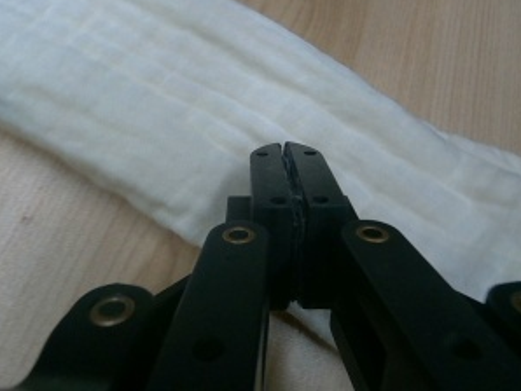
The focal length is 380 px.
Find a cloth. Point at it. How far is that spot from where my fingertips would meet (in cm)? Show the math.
Where the fingertips would meet: at (289, 188), depth ≈ 11.2 cm
Cloth: at (142, 77), depth ≈ 10.1 cm
Forward = object depth - fingertip depth = 10.1 - 11.2 = -1.1 cm
Right of the fingertips ≈ -4.0 cm
Down from the fingertips ≈ -3.0 cm
Total distance = √(forward² + right² + down²) = √((-1.1)² + (-4.0)² + (-3.0)²) = 5.1 cm
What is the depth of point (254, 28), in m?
0.110
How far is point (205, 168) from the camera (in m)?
0.097
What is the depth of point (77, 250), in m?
0.102
